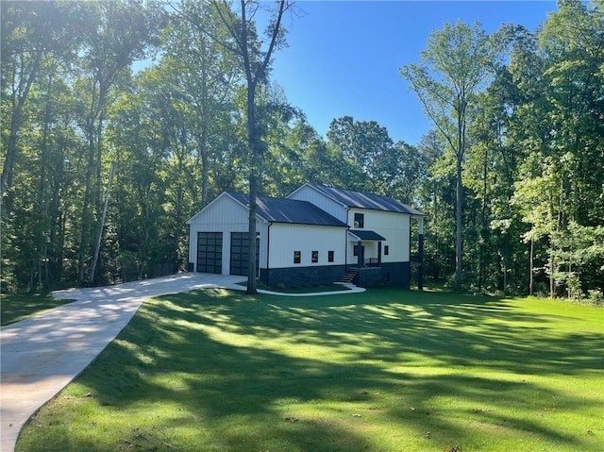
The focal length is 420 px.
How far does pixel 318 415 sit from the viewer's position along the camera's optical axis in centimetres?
492

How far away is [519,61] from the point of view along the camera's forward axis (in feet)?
97.1

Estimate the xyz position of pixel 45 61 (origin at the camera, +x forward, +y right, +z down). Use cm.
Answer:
(2184, -1333, -854)

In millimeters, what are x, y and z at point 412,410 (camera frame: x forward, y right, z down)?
(5051, 1334, 2225)

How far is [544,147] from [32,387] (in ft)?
94.2

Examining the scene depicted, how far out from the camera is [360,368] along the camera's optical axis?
802 centimetres

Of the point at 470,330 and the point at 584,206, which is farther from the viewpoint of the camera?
the point at 584,206

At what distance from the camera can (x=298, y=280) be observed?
83.9 ft

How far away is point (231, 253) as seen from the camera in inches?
1021

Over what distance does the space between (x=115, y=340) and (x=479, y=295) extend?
2474cm

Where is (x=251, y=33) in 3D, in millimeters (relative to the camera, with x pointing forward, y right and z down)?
(20672, -2486, -9480)

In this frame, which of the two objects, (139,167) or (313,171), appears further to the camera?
(313,171)

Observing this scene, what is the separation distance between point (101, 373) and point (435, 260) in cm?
4012

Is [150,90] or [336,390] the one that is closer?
[336,390]

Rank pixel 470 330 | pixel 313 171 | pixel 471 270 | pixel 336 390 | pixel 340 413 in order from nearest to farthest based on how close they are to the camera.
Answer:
pixel 340 413 → pixel 336 390 → pixel 470 330 → pixel 471 270 → pixel 313 171

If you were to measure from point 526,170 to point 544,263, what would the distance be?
7644 mm

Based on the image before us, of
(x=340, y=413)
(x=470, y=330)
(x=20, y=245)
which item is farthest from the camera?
(x=20, y=245)

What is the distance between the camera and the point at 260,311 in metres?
15.4

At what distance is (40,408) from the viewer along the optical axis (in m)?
5.14

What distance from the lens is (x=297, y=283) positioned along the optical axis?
25.5 metres

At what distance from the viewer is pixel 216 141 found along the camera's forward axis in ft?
109

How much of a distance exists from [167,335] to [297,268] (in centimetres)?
1507

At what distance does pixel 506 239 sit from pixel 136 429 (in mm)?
32991
